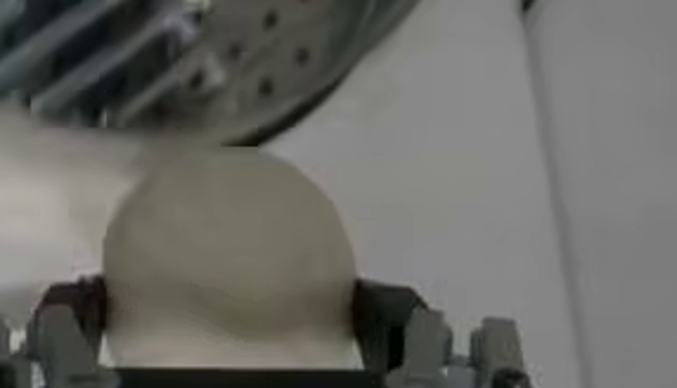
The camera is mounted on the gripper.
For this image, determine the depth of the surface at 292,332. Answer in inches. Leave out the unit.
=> 8.7
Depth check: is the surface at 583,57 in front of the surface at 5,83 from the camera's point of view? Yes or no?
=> No
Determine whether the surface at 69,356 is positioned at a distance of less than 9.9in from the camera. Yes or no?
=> Yes
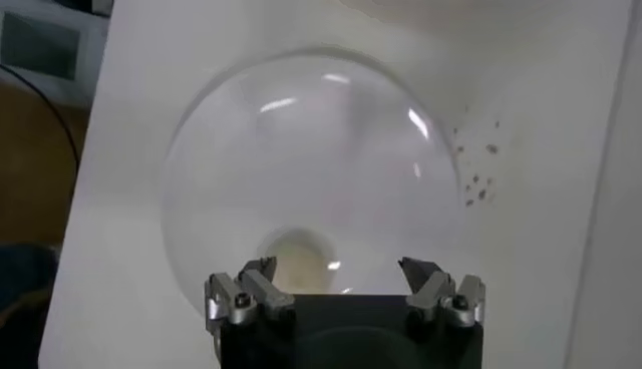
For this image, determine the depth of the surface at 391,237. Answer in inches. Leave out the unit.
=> 14.9
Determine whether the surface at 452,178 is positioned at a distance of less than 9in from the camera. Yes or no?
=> No
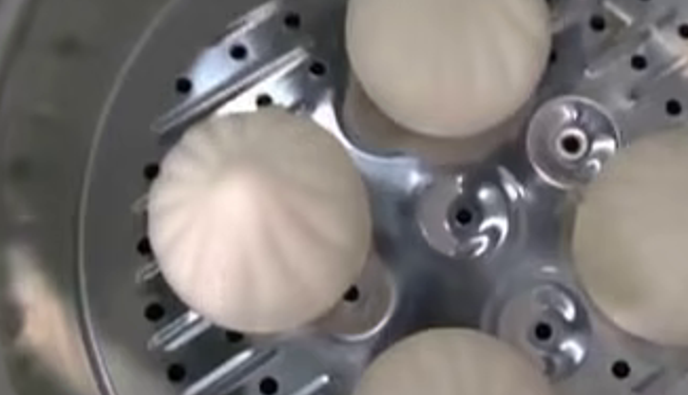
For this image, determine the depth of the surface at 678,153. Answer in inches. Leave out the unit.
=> 8.6
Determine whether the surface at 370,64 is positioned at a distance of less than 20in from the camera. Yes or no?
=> Yes
